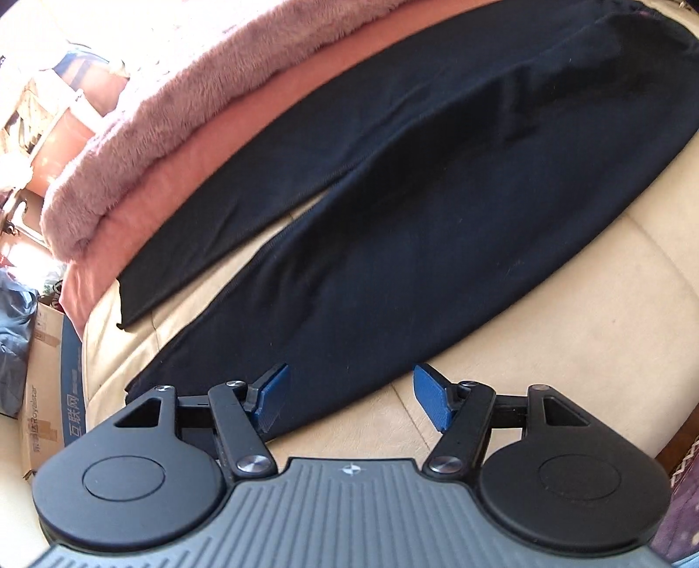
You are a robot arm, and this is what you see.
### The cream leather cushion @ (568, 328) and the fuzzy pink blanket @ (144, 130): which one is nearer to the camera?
The cream leather cushion.

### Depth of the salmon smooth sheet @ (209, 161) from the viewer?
0.379 meters.

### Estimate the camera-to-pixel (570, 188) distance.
0.176 meters.

